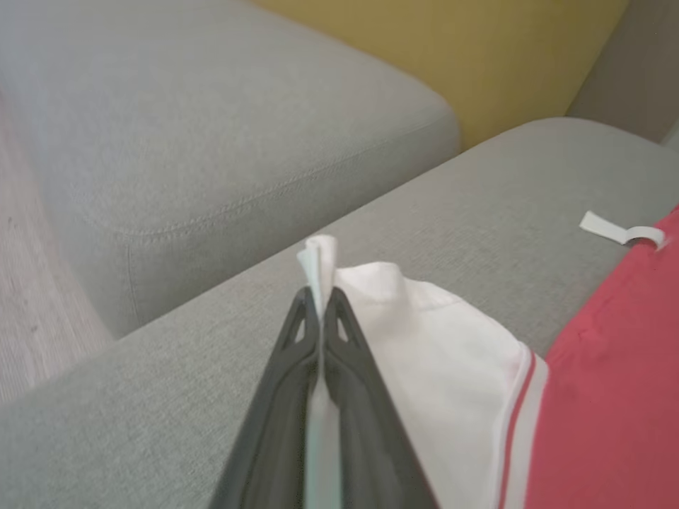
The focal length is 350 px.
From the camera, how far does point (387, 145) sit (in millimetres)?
474

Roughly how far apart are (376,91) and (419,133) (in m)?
0.093

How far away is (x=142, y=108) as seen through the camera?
1.356 feet

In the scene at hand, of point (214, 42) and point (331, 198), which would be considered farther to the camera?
point (214, 42)

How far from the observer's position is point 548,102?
2.136 ft

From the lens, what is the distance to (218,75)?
480mm

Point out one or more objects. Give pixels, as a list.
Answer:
- white sleeve [433,340]

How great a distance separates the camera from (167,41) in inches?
21.82

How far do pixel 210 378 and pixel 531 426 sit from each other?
17.2 cm

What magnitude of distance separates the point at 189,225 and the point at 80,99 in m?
0.277

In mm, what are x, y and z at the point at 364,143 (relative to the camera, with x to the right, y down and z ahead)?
(32, -143, 454)

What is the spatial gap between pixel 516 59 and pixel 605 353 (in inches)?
19.48

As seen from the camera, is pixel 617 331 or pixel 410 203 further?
pixel 410 203

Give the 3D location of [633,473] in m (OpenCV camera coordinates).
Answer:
(0.143, 0.106, 0.163)

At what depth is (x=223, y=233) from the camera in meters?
0.350

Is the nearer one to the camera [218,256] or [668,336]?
[668,336]

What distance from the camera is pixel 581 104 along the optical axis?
742 millimetres

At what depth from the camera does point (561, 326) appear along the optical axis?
227 millimetres
